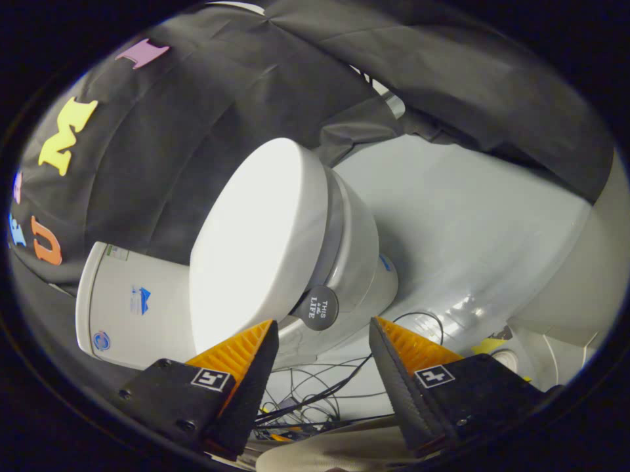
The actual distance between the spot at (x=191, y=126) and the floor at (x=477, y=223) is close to 110.9 cm.
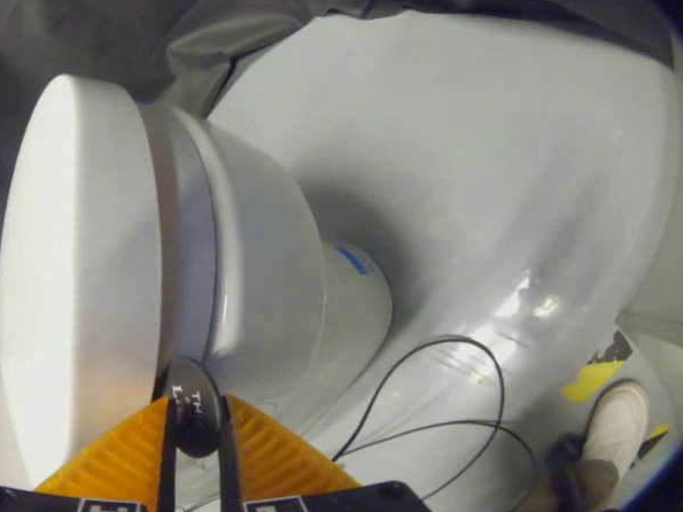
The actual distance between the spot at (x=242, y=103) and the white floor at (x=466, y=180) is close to 53.5 cm.
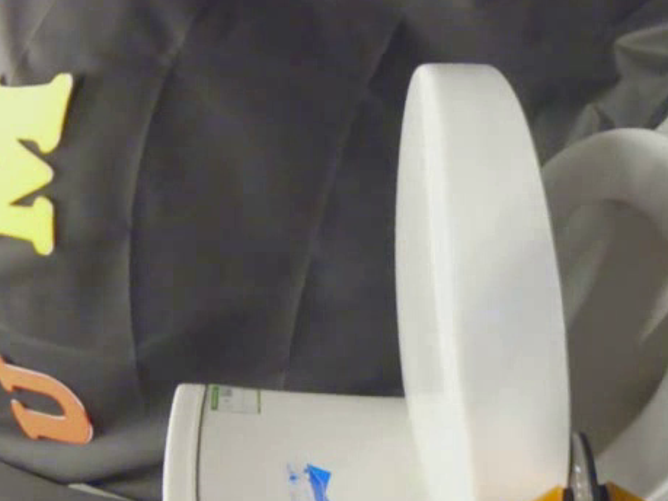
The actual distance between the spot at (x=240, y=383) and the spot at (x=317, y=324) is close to 29.9 cm.
